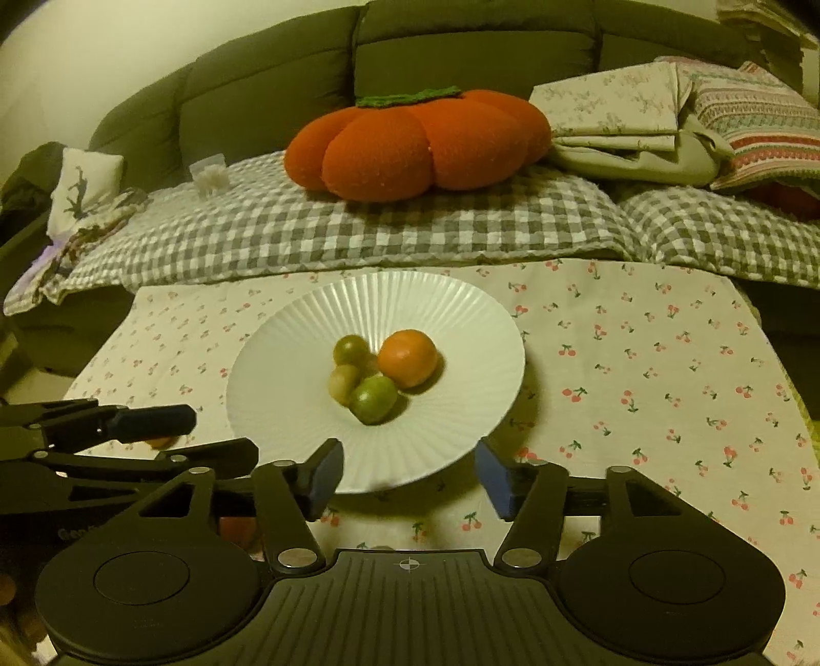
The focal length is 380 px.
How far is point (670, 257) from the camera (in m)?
0.327
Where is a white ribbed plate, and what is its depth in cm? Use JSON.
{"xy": [280, 406], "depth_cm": 26.0}
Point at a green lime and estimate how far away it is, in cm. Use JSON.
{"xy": [374, 396], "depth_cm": 25.2}
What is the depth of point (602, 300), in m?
0.327
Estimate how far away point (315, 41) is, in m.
0.713
